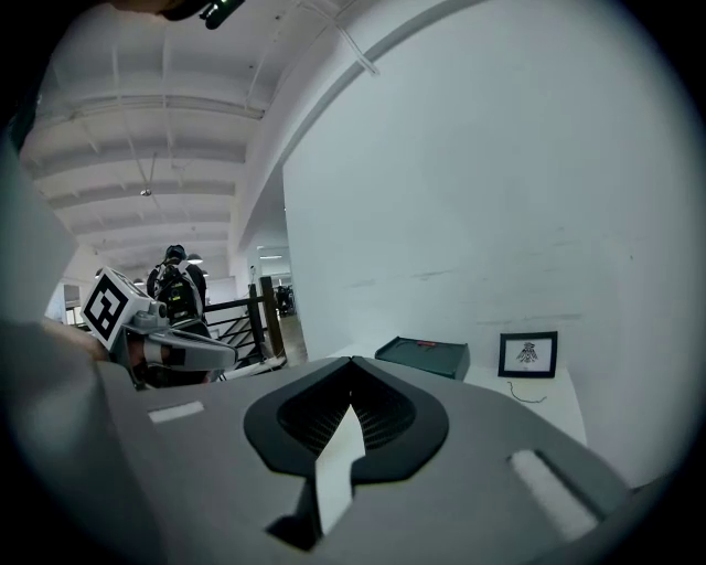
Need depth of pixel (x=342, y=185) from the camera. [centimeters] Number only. 69
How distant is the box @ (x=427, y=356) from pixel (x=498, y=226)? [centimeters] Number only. 38
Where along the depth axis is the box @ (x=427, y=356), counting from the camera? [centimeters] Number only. 40
